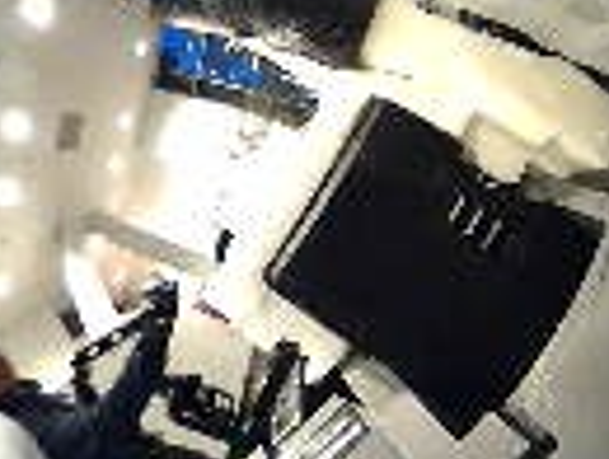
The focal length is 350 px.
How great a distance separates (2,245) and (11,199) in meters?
0.635

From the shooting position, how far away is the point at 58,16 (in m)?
3.029

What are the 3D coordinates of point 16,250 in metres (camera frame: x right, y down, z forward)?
(-3.623, 0.437, 3.595)

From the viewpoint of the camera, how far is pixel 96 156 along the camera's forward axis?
4771 millimetres

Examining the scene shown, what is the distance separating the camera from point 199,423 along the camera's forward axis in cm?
102.4

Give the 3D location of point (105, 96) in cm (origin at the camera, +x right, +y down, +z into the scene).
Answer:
(-296.4, -201.2, 452.8)

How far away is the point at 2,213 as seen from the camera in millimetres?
3190

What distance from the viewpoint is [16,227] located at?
3.482m

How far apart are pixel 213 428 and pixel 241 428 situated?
3.40 inches

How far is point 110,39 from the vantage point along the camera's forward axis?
417.8cm

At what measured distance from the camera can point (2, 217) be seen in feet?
10.487

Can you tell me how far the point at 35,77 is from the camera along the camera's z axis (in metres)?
3.037

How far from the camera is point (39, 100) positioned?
127.49 inches

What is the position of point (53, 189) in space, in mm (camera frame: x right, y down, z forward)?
(-3380, -447, 4011)
